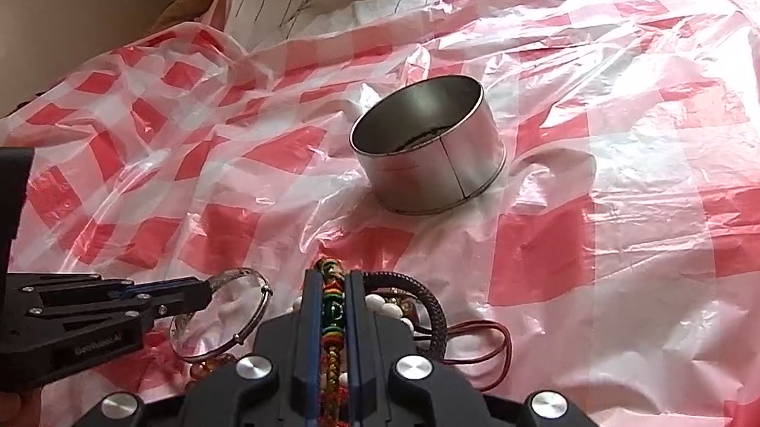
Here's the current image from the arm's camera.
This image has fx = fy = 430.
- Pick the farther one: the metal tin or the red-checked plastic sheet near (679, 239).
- the metal tin
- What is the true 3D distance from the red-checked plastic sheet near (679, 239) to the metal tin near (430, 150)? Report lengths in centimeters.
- 15.2 cm
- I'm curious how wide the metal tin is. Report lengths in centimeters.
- 9.0 cm
